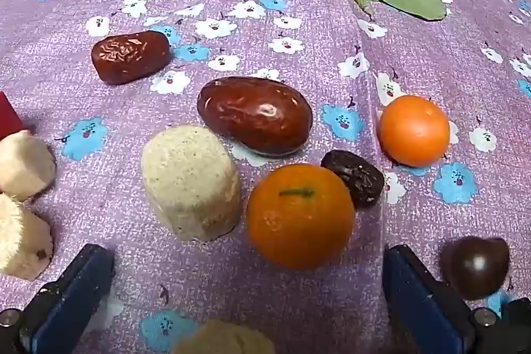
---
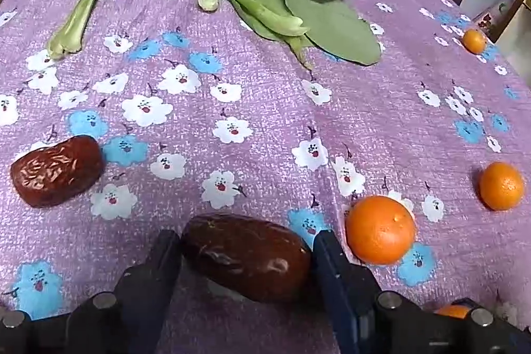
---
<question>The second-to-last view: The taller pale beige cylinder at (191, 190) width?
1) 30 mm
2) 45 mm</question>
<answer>1</answer>
